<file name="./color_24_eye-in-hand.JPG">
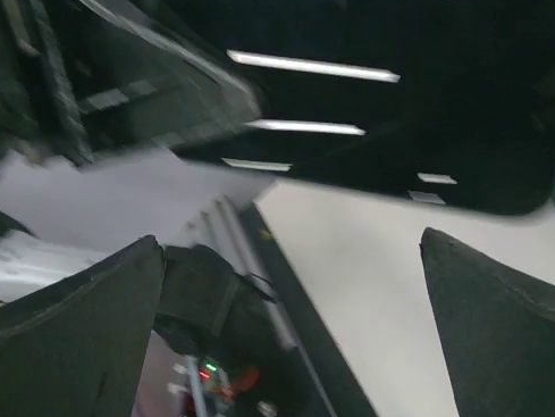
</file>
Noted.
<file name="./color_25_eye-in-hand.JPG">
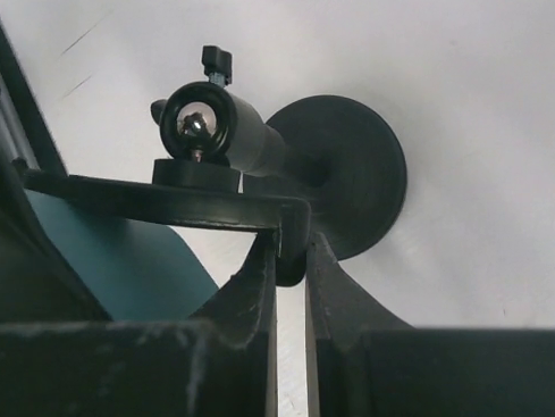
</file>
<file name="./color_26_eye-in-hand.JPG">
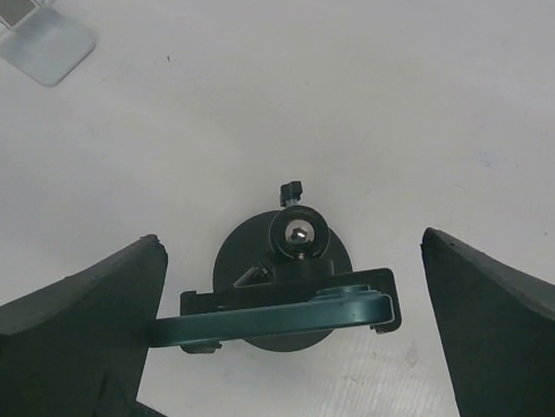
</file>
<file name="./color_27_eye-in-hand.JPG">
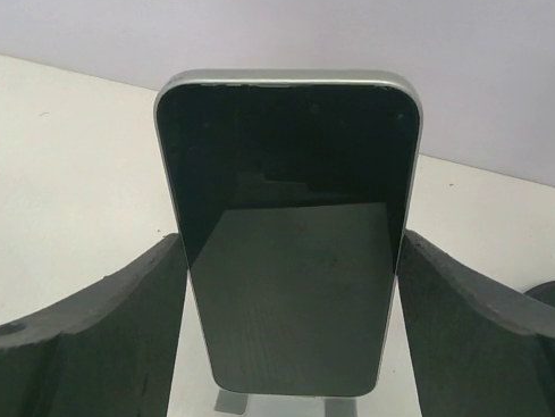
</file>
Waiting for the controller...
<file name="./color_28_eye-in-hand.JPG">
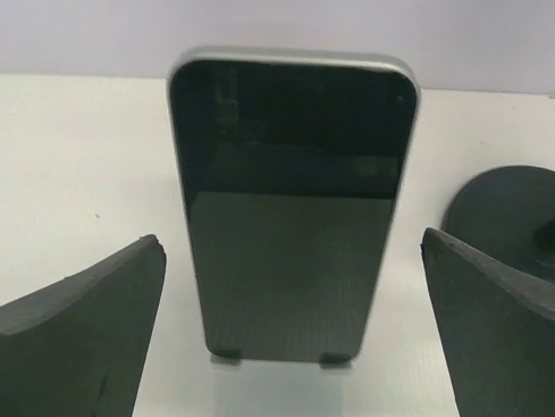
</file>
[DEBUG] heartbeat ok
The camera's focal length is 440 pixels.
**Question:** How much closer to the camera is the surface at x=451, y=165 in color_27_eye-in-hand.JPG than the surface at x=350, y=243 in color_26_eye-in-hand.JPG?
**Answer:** 62 mm

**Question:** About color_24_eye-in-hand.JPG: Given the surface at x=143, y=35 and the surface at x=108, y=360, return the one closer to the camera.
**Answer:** the surface at x=108, y=360

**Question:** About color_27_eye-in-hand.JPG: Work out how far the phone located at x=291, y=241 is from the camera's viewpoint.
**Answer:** about 139 mm

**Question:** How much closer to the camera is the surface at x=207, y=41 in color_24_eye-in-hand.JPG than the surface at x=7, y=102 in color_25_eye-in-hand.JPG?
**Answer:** 259 mm

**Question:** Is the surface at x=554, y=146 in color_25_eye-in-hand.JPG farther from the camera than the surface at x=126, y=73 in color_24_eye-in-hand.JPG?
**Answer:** yes

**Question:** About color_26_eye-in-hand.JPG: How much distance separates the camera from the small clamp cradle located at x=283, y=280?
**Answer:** about 193 mm

